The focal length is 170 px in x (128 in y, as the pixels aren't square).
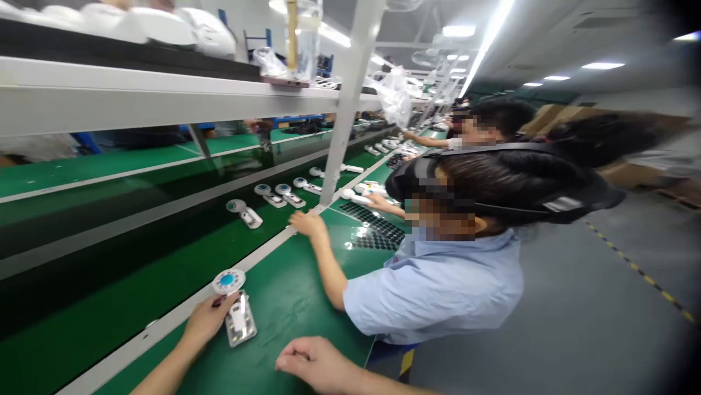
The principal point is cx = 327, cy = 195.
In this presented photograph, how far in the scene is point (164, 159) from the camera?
140.1 cm

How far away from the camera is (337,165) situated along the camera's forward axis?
0.572m

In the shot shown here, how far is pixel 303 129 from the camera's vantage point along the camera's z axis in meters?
1.817

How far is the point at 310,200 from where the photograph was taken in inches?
33.29

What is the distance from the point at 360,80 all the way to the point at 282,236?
0.610 m

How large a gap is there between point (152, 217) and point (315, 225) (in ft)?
2.120

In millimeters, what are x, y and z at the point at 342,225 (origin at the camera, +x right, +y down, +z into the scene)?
(59, 156, 660)

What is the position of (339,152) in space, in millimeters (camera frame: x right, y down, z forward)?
(38, -176, 537)

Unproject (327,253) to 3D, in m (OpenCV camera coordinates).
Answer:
(0.001, 0.201, 0.444)

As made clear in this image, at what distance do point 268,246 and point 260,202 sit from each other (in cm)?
37.6

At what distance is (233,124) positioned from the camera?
1.475 metres

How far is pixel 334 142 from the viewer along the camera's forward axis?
51.0 cm

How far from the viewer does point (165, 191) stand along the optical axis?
113.2cm

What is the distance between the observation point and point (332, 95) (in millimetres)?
404

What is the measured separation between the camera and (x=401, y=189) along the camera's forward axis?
12.43 inches
